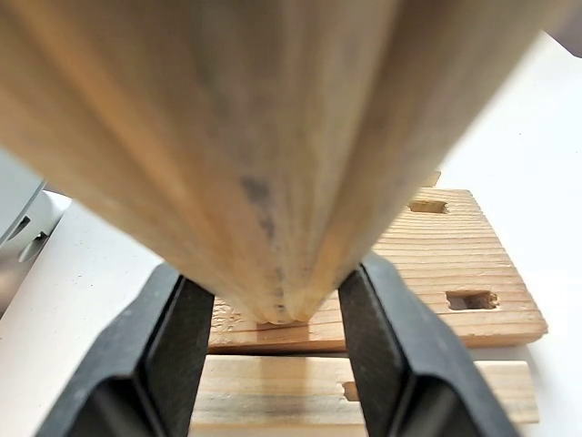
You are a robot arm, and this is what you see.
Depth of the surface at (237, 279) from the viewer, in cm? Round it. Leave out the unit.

7

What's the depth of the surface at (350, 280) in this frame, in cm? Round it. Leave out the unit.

8

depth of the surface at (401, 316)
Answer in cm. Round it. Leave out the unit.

6

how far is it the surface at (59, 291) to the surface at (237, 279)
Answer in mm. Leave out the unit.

197

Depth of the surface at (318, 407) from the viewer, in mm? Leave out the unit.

119

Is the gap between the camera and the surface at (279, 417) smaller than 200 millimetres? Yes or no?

Yes.

